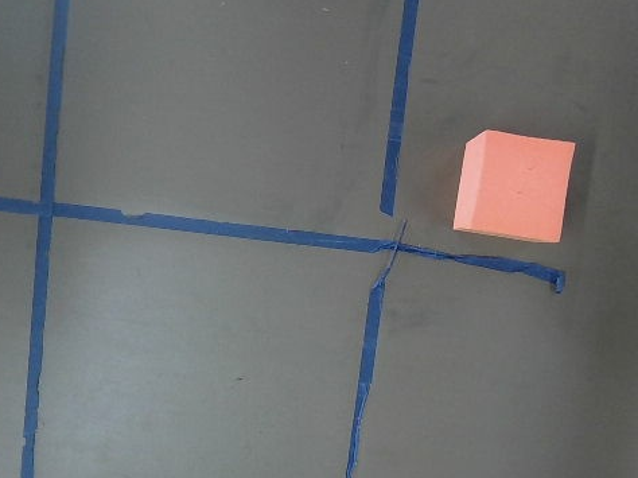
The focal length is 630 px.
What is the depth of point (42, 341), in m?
0.465
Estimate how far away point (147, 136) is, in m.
0.447
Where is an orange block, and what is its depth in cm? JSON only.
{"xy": [513, 186], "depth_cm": 39.2}
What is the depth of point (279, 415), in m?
0.473
